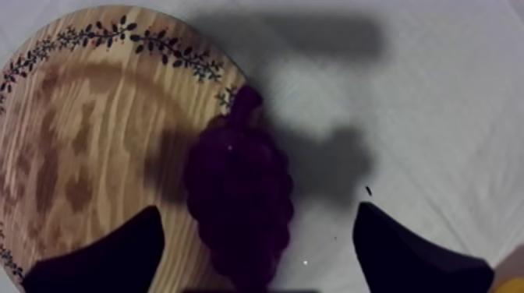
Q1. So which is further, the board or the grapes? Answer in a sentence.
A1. Between the board and the grapes, the one lying at greater depth is the board.

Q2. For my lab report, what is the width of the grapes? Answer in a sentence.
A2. The real-world width of the grapes is close to 0.060 meters.

